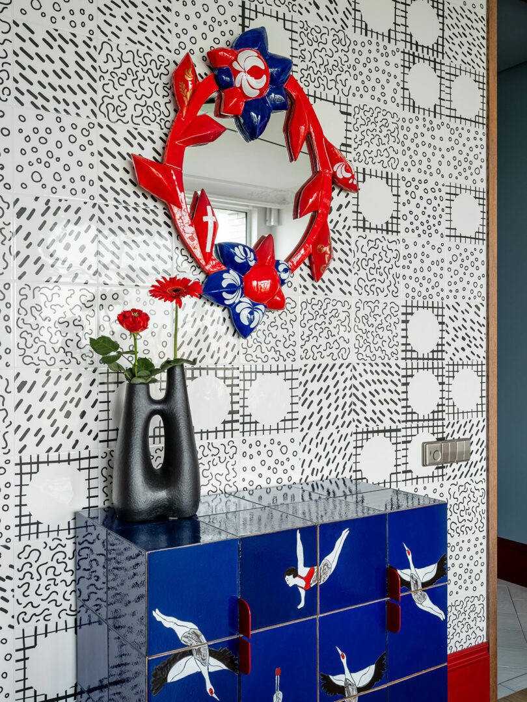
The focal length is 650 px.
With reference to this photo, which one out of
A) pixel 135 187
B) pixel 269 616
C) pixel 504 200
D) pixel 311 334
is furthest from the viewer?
pixel 504 200

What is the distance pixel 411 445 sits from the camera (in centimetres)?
231

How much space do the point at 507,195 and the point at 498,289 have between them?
0.56 metres

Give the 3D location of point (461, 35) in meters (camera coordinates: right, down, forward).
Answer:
(0.75, -1.19, 2.45)

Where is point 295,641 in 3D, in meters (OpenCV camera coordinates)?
(0.07, 0.67, 1.50)

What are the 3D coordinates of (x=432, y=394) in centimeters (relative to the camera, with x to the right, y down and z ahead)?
(62, 16, 237)

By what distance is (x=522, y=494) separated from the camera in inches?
147

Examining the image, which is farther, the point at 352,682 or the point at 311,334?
the point at 311,334

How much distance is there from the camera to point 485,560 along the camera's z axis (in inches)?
98.7

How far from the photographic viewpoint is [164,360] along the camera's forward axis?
5.82ft

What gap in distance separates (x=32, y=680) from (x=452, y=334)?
1760 millimetres

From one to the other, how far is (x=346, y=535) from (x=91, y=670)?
2.25 feet

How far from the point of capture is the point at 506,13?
3.08 meters

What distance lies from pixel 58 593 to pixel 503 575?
298 cm

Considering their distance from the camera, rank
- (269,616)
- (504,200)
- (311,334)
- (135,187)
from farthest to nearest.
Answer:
(504,200) → (311,334) → (135,187) → (269,616)

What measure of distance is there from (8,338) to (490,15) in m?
2.20

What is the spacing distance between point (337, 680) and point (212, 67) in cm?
164

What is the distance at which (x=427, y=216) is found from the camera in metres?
2.36

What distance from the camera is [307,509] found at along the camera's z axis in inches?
66.1

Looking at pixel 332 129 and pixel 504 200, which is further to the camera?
pixel 504 200

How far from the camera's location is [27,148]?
5.12 feet

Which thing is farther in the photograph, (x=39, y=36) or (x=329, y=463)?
(x=329, y=463)

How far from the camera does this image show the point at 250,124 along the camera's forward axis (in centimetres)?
186
